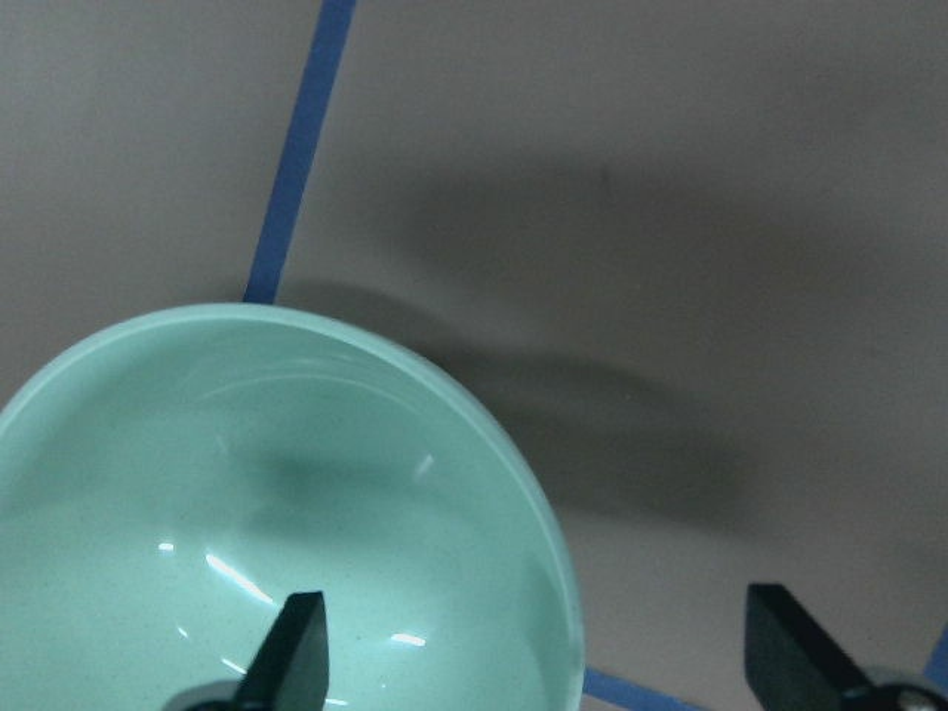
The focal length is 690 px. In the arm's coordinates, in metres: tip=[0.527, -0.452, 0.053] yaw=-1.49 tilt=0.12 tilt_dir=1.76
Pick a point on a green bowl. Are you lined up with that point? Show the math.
Green bowl: at (209, 462)
Where the gripper would land: (534, 576)
Error right in the image ≈ -0.096 m
Error up in the image ≈ 0.023 m
Image right, in the arm's axes = (cos(yaw), sin(yaw)) = (cos(-1.49), sin(-1.49)) = (0.081, -0.997)
Image up, in the arm's axes = (-sin(yaw), cos(yaw)) = (0.997, 0.081)
Move = error right * image right + error up * image up = -0.096 * (0.081, -0.997) + 0.023 * (0.997, 0.081) = (0.015, 0.098) m
New position = tip + move = (0.527, -0.452) + (0.015, 0.098) = (0.542, -0.354) m
Length of the move = sqrt(0.015^2 + 0.098^2) = 0.099 m
Lined up (within 0.02 m)? 0.099 >= 0.02, so no
